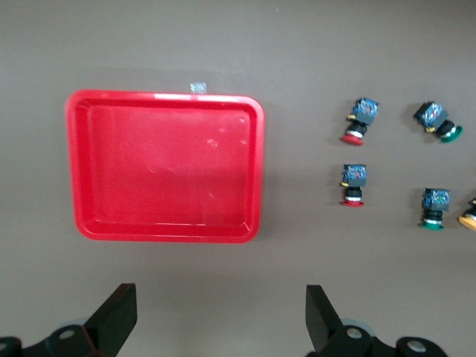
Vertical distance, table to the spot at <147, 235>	24 millimetres
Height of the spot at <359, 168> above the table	25 millimetres
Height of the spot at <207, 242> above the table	27 millimetres
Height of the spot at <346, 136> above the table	23 millimetres
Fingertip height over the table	379 millimetres
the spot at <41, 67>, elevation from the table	0 millimetres
